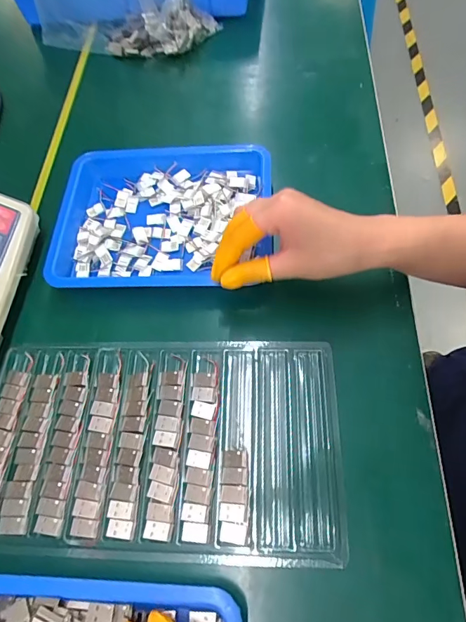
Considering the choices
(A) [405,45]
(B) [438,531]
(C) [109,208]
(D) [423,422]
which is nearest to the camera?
(B) [438,531]

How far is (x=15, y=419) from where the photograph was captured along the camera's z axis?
1.101 feet

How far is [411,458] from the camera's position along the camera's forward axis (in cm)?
30.3

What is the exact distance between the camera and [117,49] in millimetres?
554

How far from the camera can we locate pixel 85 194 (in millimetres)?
440

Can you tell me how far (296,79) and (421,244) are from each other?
1.065ft

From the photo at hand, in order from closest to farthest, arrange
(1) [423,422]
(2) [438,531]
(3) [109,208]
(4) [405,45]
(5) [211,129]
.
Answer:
(2) [438,531], (1) [423,422], (3) [109,208], (5) [211,129], (4) [405,45]

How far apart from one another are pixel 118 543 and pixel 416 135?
1.600 meters

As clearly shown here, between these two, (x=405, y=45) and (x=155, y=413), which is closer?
(x=155, y=413)

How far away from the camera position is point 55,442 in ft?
1.062

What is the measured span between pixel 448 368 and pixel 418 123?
132.6 cm

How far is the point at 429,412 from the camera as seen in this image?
316 mm

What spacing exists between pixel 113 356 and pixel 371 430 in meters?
0.229

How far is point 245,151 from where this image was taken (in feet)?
1.393

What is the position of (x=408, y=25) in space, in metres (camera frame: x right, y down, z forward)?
(0.755, -1.226, 1.706)

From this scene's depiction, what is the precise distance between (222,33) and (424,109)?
1.259 meters

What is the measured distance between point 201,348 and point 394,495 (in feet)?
0.622

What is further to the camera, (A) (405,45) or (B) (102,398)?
(A) (405,45)

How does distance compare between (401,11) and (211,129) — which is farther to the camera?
(401,11)

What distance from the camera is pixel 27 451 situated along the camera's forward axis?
1.055ft

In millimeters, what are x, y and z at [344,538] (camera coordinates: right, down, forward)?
(80, 162, 283)

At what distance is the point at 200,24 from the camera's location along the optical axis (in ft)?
1.790

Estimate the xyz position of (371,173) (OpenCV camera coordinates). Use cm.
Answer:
(15.0, -14.9, 42.9)
